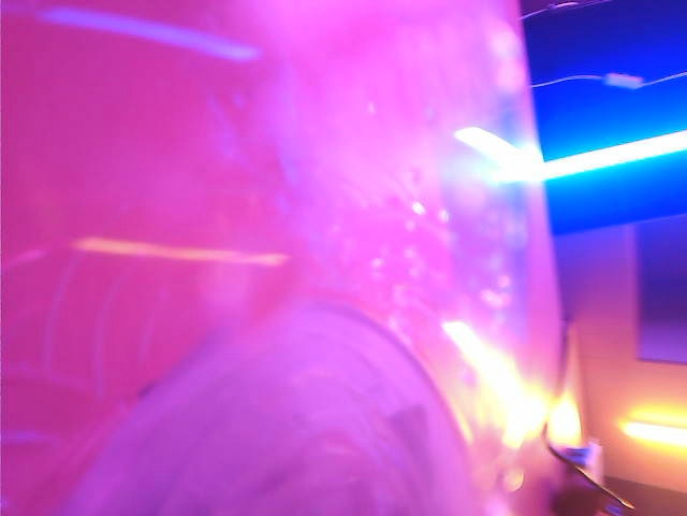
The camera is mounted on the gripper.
**Question:** Tell me how far into the scene the point at [356, 101] sits, measured from the camera. Answer in a sentence.
**Answer:** The depth of the point at [356, 101] is 11.7 inches.

**Question:** Which object, the point at [97, 139] or the point at [671, 405], has more distance to the camera? Answer in a sentence.
**Answer:** Of the pair the point at [97, 139] and the point at [671, 405], the one farther out is the point at [671, 405].

**Question:** Do you think the point at [329, 103] or the point at [501, 85] is closer to the camera? Answer in a sentence.
**Answer:** Comparing the point at [329, 103] and the point at [501, 85], the smaller distance from the camera belongs to the point at [329, 103].

**Question:** Guess how far the point at [34, 283] is from the lens. Answer in a sentence.
**Answer:** Measured from the camera, the point at [34, 283] is 6.0 inches away.

**Question:** Checking: how far is the point at [14, 123] from my camera right now? Answer in a sentence.
**Answer:** Judging by eye, the point at [14, 123] is 5.8 inches from the camera.

